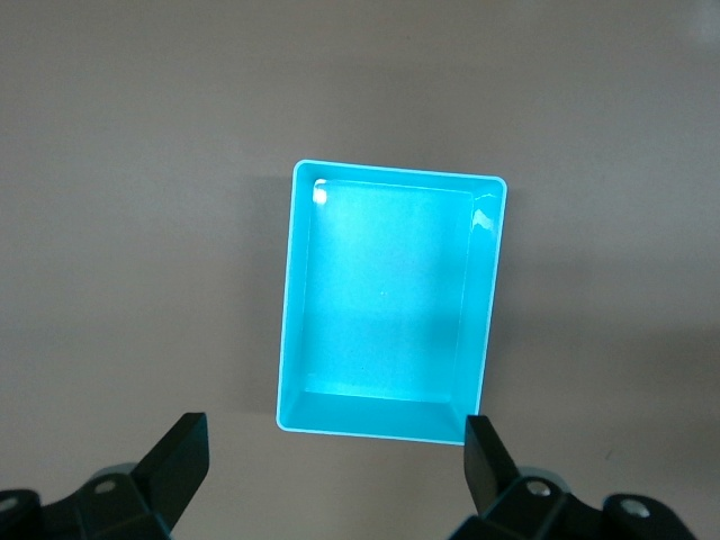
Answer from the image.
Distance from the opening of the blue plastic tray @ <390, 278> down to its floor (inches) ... 3.7 inches
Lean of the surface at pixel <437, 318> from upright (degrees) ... 90°
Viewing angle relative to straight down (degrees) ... 6°
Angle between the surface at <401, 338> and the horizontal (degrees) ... 0°
